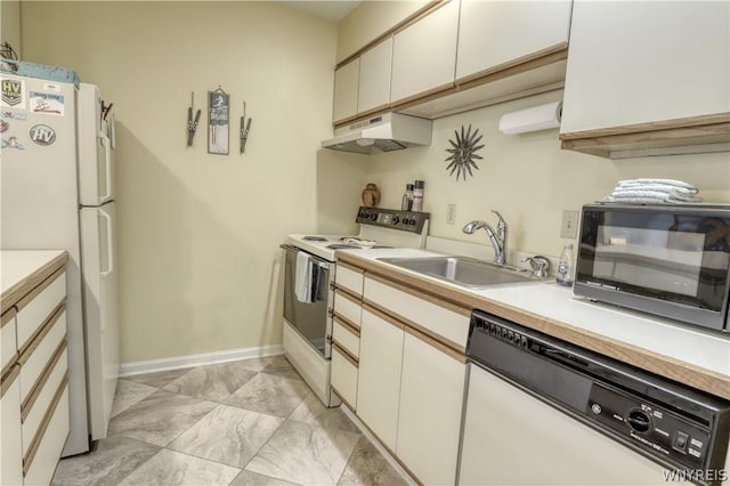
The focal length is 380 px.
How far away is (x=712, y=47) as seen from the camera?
38.0 inches

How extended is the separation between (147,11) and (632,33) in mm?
2596

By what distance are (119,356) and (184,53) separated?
1.99m

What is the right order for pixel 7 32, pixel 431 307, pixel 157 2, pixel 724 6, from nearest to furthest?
pixel 724 6, pixel 431 307, pixel 7 32, pixel 157 2

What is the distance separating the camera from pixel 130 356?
254cm

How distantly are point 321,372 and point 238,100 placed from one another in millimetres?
1909

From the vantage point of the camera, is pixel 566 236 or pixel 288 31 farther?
pixel 288 31

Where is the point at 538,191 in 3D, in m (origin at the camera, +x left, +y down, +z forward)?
(-0.80, -0.24, 1.75)

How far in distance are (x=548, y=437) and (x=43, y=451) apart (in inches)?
63.8

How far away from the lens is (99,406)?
1739 mm

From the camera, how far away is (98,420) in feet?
5.71

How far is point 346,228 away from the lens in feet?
10.3

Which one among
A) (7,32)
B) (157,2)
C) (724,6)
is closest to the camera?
(724,6)

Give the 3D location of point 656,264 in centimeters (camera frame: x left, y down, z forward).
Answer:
(-79, 6, 103)

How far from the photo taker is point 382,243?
2732mm

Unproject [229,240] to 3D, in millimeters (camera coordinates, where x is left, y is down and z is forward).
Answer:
(975, -21, 2736)

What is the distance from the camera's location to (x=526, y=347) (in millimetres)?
1033

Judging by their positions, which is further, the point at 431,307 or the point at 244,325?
the point at 244,325

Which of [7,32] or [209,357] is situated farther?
[209,357]

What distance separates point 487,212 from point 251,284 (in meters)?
1.79

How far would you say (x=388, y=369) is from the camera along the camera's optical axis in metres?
1.67

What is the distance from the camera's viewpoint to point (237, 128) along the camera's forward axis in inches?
105

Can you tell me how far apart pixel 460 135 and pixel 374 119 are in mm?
574
